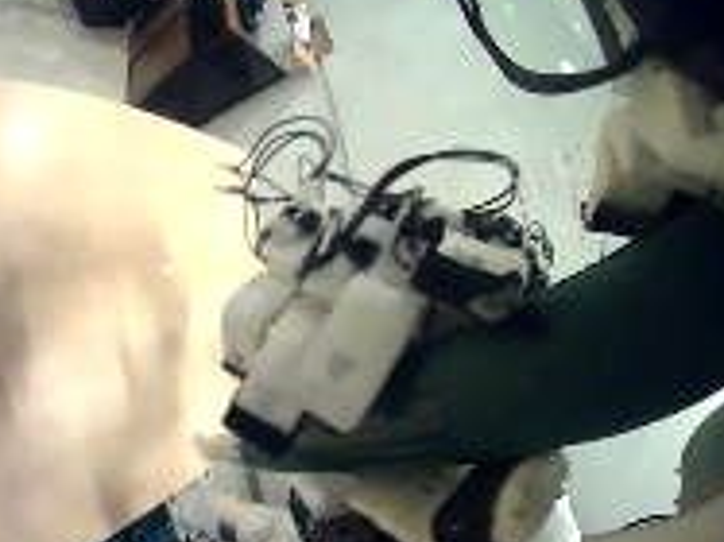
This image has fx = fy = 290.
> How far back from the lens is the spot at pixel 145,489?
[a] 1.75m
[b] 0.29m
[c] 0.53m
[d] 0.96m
b
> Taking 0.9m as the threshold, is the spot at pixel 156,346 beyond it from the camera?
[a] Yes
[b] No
b
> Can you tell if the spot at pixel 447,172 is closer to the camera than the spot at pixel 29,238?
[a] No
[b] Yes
a
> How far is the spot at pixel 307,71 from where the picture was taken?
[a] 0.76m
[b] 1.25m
b
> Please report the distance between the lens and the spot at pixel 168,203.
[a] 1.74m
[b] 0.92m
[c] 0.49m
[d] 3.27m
c
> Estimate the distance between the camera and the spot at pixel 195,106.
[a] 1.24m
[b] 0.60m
a
